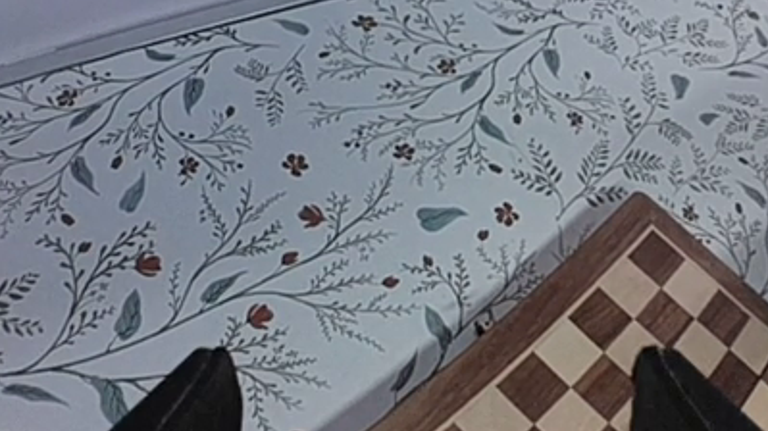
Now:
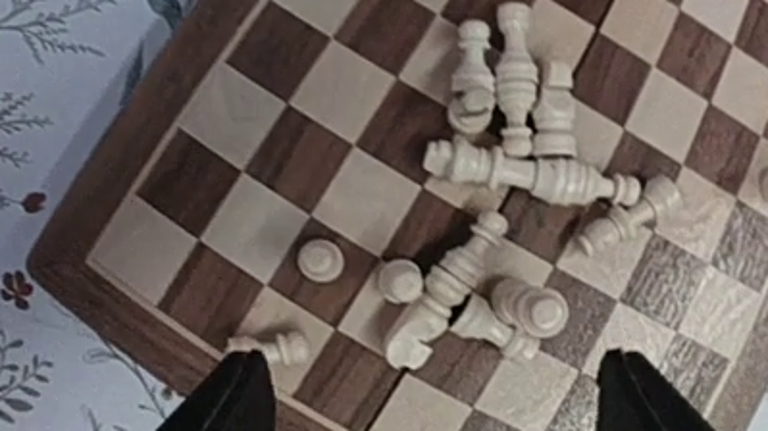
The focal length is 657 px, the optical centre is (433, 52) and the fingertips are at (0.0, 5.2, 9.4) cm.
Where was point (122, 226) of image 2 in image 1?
out of view
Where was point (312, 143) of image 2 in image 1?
out of view
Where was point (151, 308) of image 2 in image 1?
out of view
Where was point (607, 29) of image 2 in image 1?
[745, 410]
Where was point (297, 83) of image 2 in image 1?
[542, 412]
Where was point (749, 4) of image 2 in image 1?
out of view
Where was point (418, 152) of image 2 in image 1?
out of view
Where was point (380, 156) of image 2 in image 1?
out of view
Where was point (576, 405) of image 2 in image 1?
out of view
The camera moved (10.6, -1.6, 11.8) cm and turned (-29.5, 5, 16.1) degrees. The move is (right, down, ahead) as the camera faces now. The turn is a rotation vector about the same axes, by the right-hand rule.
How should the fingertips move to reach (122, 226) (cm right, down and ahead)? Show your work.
Same point in image 1: out of view, so can't triangulate
Depth by eye: about 22.0 cm
Right of the camera: about -11.6 cm
Down from the camera: about 6.5 cm
Offset = (right, down, depth) - fingertips = (-11.6, 6.5, 22.0) - (0.0, 5.2, 9.4) = (-11.6, 1.3, 12.6) cm
Would closing now pinch that exact spot? no
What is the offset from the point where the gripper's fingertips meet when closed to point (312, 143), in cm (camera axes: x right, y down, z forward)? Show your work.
Same point in image 1: out of view, so can't triangulate
Depth by eye: about 23.8 cm
Right of the camera: about -4.5 cm
Down from the camera: about 3.4 cm
Offset = (right, down, depth) - fingertips = (-4.5, 3.4, 23.8) - (0.0, 5.2, 9.4) = (-4.5, -1.8, 14.4) cm
Would closing now pinch that exact spot? no
